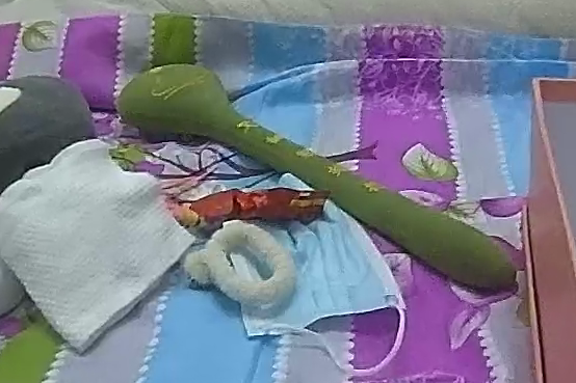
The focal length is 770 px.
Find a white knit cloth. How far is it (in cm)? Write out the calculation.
Pixel: (88, 234)
Endpoints: (24, 287), (152, 178)
Span in pixels = √((152 - 24)² + (287 - 178)²) = 168 px
Physical span ≈ 10.9 cm
Depth = focal length × physical span / span in pixels = 770 × 10.9 / 168 = 50.0 cm
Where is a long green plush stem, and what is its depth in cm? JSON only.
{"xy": [181, 98], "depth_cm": 68.0}
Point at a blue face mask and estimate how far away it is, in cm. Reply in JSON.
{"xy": [342, 276], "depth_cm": 48.0}
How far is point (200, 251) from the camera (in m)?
0.49
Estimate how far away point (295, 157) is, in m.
0.58
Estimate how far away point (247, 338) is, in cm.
44.3
